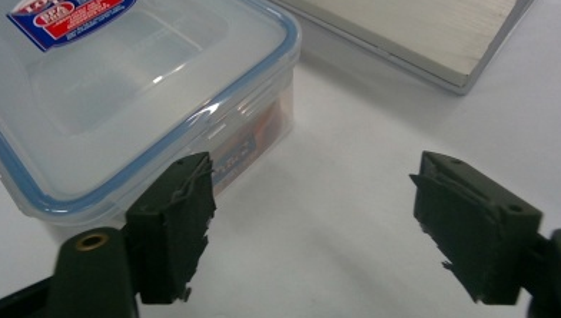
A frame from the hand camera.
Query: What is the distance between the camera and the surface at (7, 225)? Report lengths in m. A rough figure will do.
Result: 0.17 metres.
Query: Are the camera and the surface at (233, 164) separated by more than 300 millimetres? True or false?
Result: False.
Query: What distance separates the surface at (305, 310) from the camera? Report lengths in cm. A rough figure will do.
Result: 14 centimetres.
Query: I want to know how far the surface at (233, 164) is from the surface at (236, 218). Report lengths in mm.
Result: 30 millimetres.
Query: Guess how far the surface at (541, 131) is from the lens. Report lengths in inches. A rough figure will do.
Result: 7 inches.
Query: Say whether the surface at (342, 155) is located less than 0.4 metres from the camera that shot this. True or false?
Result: True.
